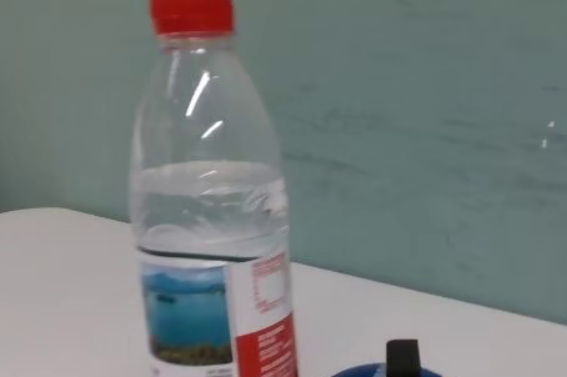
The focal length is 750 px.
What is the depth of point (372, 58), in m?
0.602
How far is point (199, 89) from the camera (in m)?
0.295
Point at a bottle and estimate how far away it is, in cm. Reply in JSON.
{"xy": [210, 216], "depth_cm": 29.3}
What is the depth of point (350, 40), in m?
0.613
